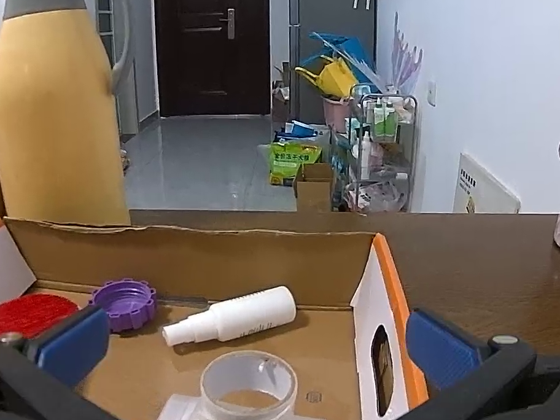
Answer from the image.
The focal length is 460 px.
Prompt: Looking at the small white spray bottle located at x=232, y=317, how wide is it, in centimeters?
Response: ~2.8 cm

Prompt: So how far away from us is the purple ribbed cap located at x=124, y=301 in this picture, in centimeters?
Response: ~33.7 cm

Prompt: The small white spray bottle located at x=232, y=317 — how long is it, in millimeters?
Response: ~98 mm

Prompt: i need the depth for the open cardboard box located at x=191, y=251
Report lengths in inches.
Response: ~13.9 in

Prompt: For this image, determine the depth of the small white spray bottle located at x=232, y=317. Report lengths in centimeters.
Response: ~31.3 cm

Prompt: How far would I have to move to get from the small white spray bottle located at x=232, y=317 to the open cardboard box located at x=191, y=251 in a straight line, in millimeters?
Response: ~67 mm

